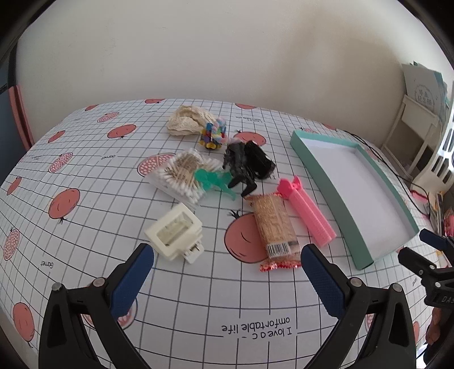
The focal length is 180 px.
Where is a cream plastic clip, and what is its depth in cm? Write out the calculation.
Location: (175, 235)
Endpoints: (162, 216), (196, 258)
Size in pixels = sqrt((196 - 162)^2 + (258 - 216)^2) = 54 px
Actual size ≈ 5.1 cm
Distance = focal length * actual size / size in pixels = 180 * 5.1 / 54 = 17.0 cm
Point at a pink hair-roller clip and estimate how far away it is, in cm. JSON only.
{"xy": [292, 191], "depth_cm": 21.4}
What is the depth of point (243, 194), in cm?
21.8
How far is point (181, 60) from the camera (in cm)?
43.9
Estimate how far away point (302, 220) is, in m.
0.208
